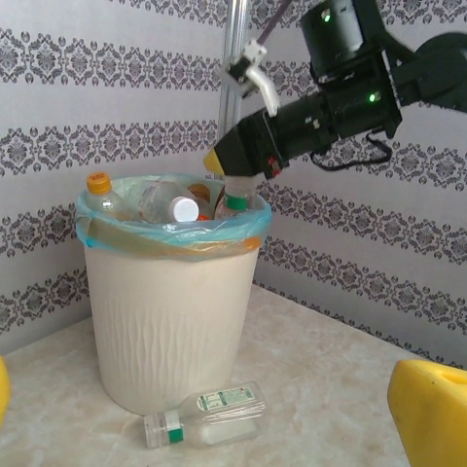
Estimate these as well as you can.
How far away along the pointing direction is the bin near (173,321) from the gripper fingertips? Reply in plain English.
Roughly 308 millimetres.
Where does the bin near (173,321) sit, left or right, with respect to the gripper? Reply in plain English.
From what I can see, left.
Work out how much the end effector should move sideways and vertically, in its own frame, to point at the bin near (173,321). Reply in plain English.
Move the gripper 30 millimetres to the left and 228 millimetres down.
